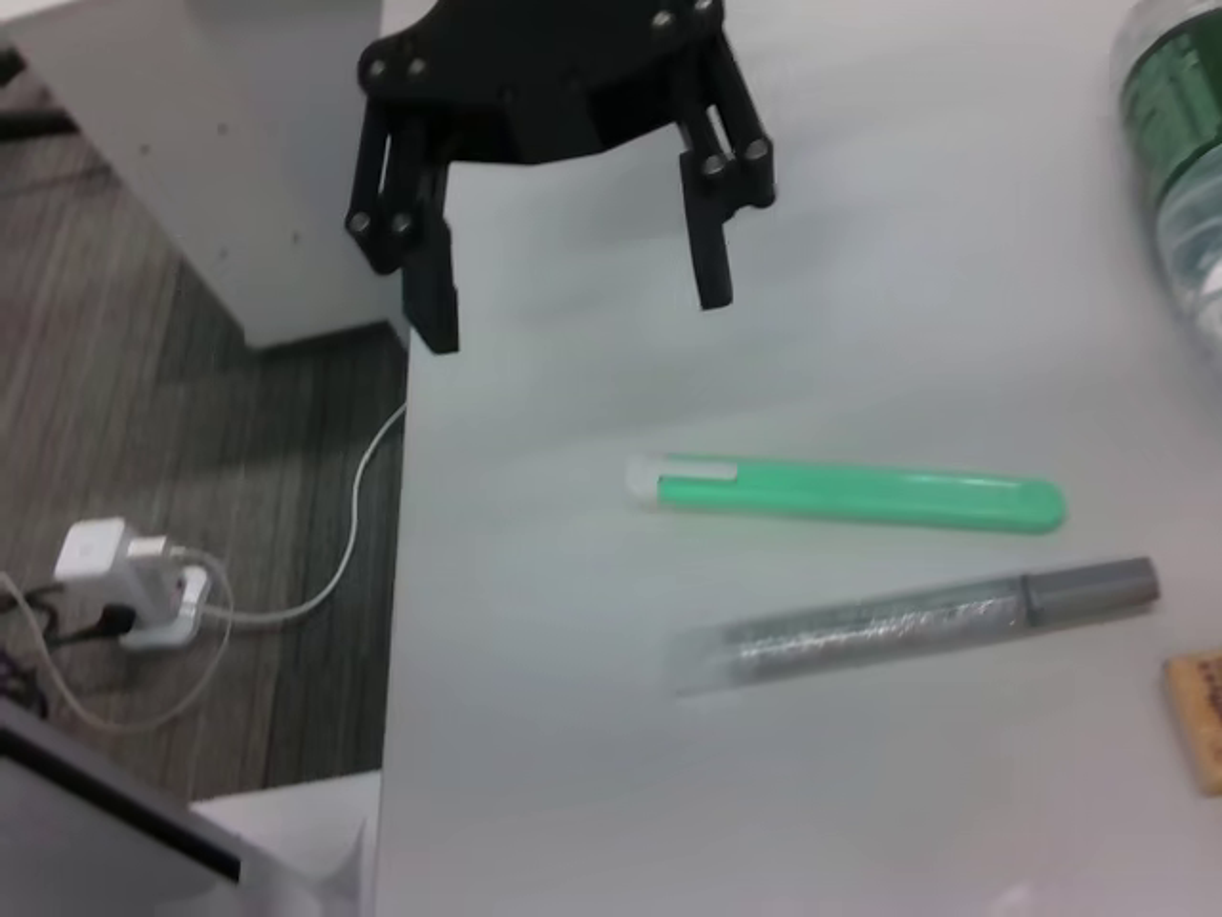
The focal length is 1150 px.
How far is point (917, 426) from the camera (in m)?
0.356
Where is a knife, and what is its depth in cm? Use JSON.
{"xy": [850, 497], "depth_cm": 34.0}
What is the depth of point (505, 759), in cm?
32.8
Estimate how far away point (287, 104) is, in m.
0.921
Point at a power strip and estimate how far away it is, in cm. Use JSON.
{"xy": [117, 574], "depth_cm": 127.6}
